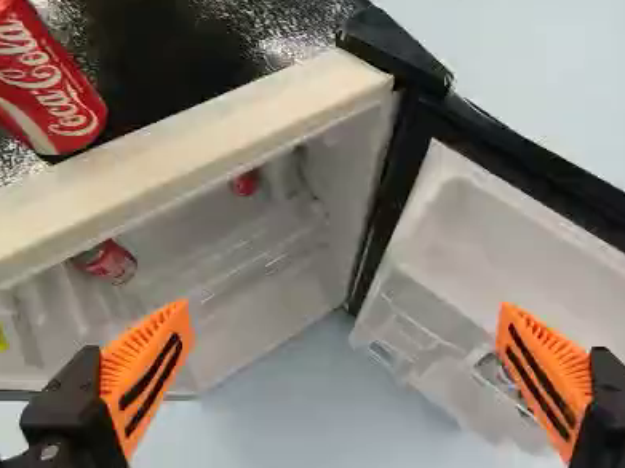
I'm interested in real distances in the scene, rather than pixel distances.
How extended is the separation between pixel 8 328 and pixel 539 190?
19.96 inches

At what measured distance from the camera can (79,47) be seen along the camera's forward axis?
1.012ft

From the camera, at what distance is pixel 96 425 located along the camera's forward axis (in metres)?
0.12

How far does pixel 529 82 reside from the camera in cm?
135.4

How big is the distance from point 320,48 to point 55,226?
22.7 centimetres

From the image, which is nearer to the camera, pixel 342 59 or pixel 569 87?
pixel 342 59

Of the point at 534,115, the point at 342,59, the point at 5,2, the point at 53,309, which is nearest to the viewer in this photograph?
the point at 5,2

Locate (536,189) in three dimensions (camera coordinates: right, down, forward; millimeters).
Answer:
(171, -34, 279)

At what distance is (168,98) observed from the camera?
288 millimetres

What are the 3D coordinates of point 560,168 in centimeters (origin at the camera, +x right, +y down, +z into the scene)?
(18.1, -4.8, 26.4)

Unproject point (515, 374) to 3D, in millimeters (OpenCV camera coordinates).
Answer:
(87, 61, 159)

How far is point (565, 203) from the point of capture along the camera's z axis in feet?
0.90

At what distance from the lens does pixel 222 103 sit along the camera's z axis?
284 millimetres

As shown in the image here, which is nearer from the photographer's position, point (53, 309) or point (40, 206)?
point (40, 206)

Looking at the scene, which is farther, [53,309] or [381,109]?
[53,309]

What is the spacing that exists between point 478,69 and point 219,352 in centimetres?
131.5

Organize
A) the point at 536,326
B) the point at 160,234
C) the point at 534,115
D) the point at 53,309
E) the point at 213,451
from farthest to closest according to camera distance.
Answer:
1. the point at 534,115
2. the point at 213,451
3. the point at 160,234
4. the point at 53,309
5. the point at 536,326

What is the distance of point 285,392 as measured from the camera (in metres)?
0.91

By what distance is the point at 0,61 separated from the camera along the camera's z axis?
0.20 metres

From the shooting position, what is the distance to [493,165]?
0.947 feet

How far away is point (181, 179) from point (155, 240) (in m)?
0.46

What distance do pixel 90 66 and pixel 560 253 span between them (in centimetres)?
39.5

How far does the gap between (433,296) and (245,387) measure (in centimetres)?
65.4
